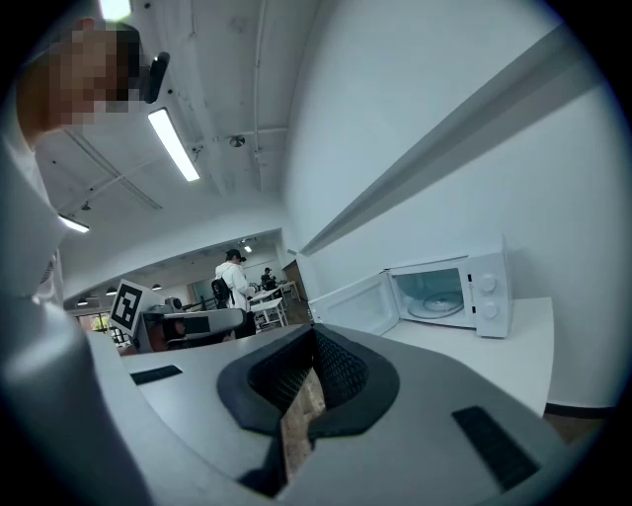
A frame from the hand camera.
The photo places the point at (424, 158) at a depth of 60 cm.
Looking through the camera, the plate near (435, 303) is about 53 cm away.
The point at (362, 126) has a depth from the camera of 72 cm.
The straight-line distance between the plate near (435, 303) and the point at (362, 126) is 103 cm.
